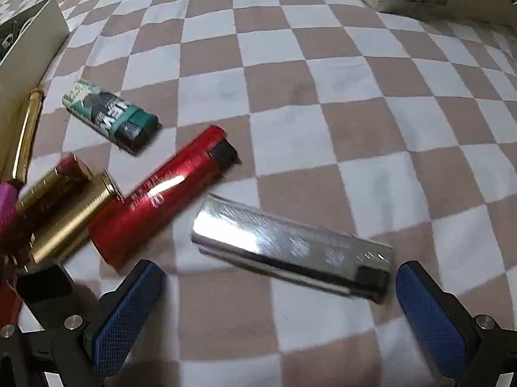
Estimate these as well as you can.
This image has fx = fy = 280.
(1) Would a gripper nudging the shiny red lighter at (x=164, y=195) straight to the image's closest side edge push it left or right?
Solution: left
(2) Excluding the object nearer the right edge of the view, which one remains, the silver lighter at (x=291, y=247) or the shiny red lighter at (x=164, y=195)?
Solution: the shiny red lighter
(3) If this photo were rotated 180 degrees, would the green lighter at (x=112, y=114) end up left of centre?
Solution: no
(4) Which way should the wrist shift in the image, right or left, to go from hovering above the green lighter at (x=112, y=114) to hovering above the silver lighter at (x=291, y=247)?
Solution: right
